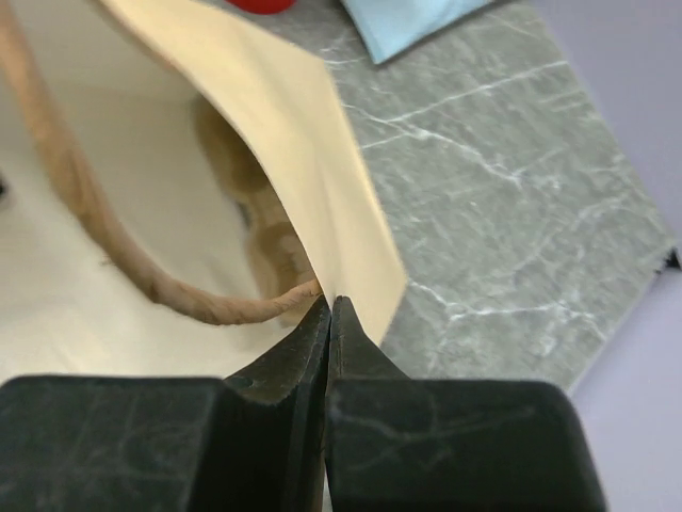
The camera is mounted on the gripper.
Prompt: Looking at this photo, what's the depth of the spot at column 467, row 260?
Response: 49.7 cm.

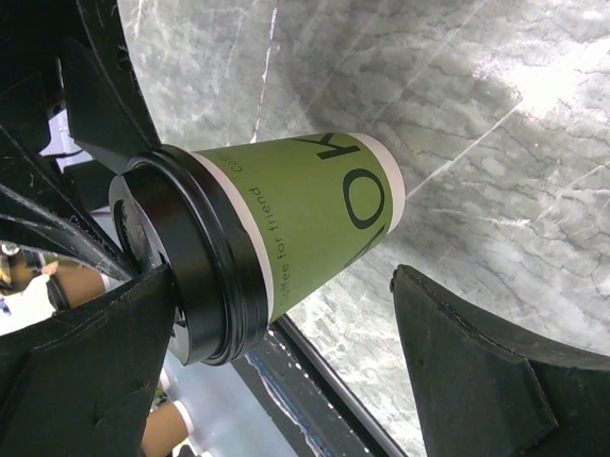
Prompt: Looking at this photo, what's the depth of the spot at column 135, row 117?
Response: 18.0 cm.

